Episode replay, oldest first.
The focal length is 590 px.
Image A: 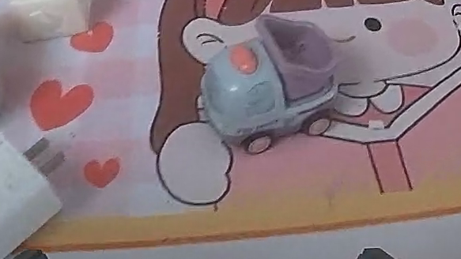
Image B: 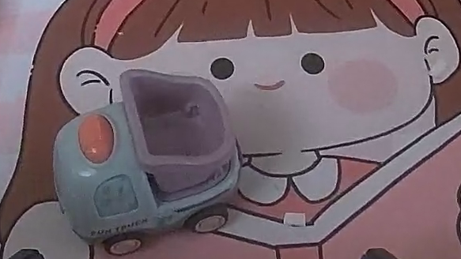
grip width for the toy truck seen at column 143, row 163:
5.6 centimeters
